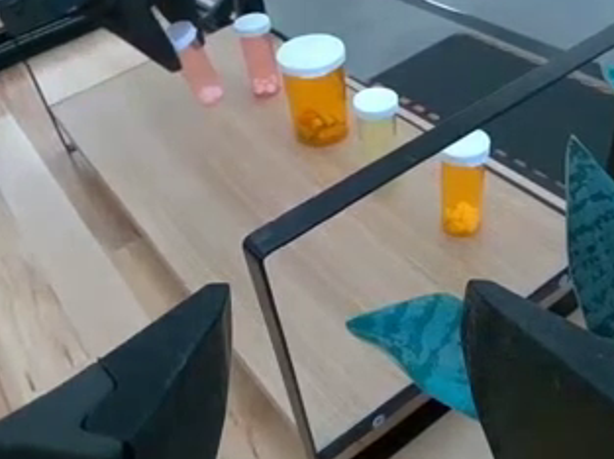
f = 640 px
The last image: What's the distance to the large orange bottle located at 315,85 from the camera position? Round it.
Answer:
Approximately 41 cm.
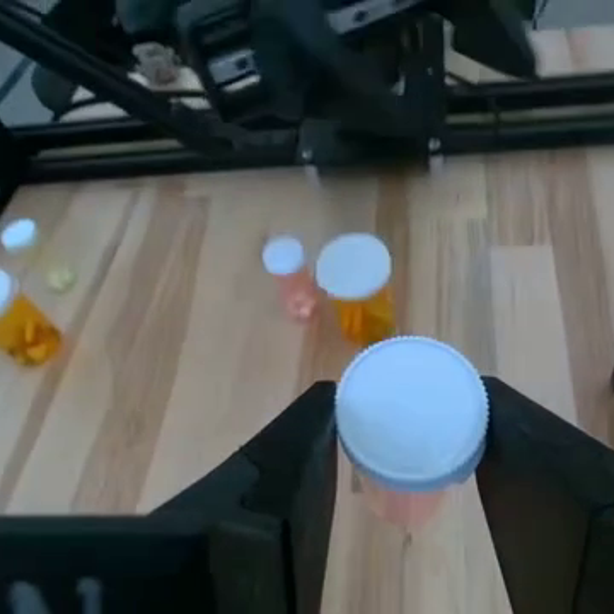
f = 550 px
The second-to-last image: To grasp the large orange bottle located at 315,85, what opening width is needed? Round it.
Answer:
Approximately 4 cm.
